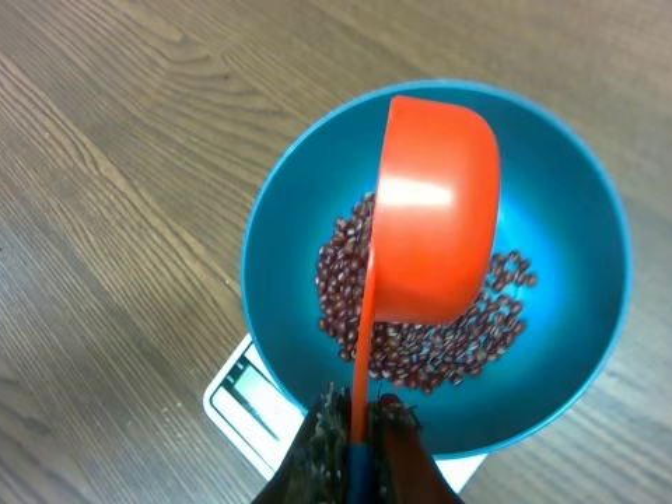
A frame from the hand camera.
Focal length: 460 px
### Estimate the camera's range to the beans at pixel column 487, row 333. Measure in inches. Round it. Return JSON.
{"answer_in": 9}

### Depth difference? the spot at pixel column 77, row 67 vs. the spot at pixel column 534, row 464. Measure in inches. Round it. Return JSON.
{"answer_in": 7}

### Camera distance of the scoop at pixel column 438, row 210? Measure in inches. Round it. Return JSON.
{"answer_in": 4}

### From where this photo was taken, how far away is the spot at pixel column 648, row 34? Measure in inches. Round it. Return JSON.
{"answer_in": 12}

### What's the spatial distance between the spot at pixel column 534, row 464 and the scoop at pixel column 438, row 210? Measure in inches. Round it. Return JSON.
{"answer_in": 8}

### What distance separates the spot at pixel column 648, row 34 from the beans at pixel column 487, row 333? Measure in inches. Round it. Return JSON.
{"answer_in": 10}

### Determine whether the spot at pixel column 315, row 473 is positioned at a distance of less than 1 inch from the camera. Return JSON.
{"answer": false}

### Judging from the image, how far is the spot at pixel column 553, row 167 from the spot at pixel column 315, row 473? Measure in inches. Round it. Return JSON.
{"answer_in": 7}

